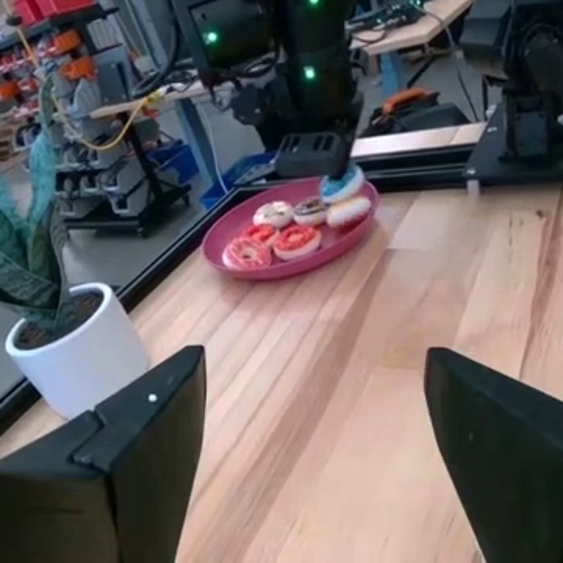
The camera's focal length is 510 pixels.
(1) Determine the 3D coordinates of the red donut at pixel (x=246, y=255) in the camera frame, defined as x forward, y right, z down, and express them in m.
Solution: (0.526, -0.028, -0.032)
